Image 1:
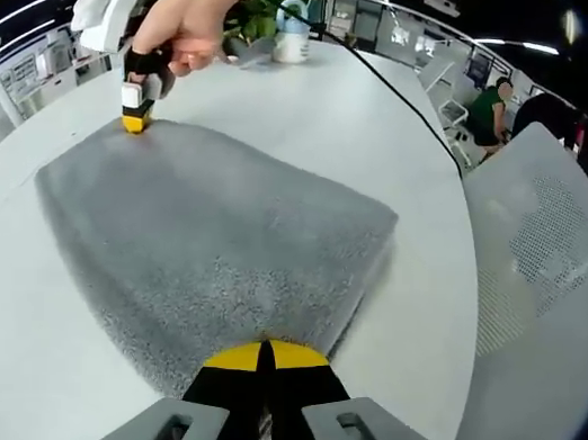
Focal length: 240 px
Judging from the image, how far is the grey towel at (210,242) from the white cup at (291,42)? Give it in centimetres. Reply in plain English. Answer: Straight-line distance, the grey towel at (210,242) to the white cup at (291,42): 62.5 cm.
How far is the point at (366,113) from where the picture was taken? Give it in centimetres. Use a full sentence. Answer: In camera coordinates, the point at (366,113) has a depth of 36.8 cm.
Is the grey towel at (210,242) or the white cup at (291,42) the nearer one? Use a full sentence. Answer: Comparing the grey towel at (210,242) and the white cup at (291,42), the smaller distance from the camera belongs to the grey towel.
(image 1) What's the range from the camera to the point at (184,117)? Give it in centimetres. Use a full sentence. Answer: The estimated depth of the point at (184,117) from the camera is 28.8 cm.
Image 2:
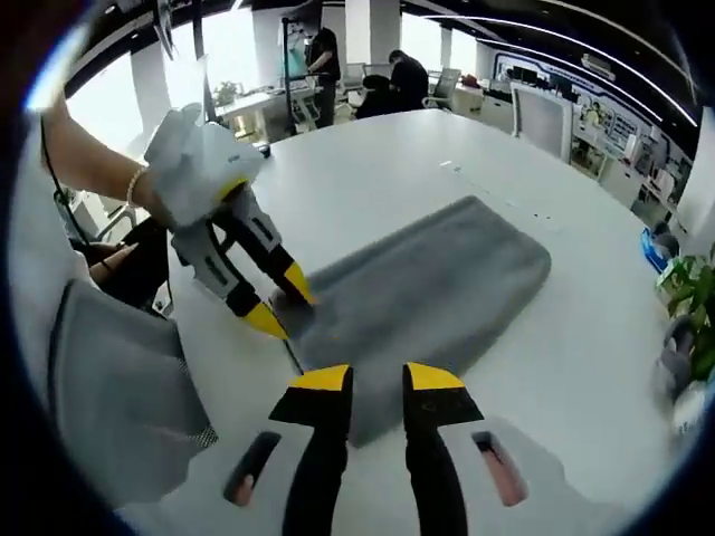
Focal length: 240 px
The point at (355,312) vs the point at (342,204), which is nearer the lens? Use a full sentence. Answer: Between the point at (355,312) and the point at (342,204), the one more in the foreground is the point at (355,312).
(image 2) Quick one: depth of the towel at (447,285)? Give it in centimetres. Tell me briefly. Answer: The towel at (447,285) is at a depth of 26.0 cm.
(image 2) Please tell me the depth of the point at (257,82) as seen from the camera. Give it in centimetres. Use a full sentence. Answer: The distance between the lens and the point at (257,82) is 255.0 cm.
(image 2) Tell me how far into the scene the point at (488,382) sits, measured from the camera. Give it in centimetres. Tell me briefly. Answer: The point at (488,382) is at a depth of 18.7 cm.
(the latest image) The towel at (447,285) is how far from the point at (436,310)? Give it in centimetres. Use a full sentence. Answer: Measured in 3D, the distance from the point at (436,310) to the towel at (447,285) is 3.9 cm.
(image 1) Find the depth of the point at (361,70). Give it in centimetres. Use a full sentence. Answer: Looking through the camera, the point at (361,70) is about 67.1 cm away.
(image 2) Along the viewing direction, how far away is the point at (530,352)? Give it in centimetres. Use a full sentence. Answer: The point at (530,352) appears at a camera distance of 20.2 cm.
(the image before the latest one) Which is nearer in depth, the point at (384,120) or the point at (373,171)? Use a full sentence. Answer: Between the point at (373,171) and the point at (384,120), the nearer to the camera turns out to be the point at (373,171).
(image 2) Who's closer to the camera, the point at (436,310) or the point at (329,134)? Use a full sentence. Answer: Between the point at (436,310) and the point at (329,134), the one closer to the camera is the point at (436,310).
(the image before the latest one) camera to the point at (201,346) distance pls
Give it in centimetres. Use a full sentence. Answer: The distance between the lens and the point at (201,346) is 10.2 cm.
